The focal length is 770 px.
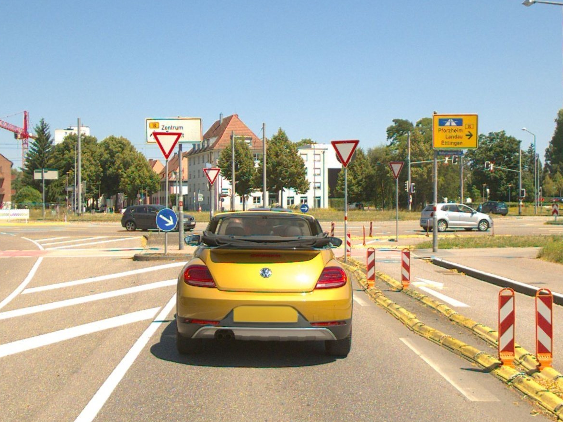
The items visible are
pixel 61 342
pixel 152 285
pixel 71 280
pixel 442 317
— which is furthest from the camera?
pixel 71 280

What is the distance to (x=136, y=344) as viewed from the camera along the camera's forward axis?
8.45 metres

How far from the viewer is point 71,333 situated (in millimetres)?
9299

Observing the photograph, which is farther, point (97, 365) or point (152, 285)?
point (152, 285)

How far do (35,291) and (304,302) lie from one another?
8.62m

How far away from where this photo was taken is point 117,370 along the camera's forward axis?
23.2 ft

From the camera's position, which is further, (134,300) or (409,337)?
(134,300)

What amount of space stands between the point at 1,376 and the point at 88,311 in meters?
4.29

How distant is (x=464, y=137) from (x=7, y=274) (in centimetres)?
1508

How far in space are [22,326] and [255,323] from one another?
4.09 m

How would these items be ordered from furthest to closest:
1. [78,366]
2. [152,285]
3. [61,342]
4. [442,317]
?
[152,285] > [442,317] > [61,342] > [78,366]

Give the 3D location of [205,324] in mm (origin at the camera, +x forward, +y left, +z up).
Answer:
(7167, 706, -1000)

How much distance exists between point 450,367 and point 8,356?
4465mm

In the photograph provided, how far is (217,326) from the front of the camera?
715 cm

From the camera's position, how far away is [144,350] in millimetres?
8135

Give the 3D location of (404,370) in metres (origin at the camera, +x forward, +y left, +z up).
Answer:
(7.32, -1.16, -1.44)

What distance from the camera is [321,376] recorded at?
23.1 ft

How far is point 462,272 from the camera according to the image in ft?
61.0

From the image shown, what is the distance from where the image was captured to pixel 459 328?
989 centimetres

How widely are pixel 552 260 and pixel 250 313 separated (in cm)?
1413

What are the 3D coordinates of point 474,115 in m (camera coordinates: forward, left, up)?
(25.72, -6.41, 3.02)

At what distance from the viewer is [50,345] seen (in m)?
8.46

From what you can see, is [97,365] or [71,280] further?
[71,280]
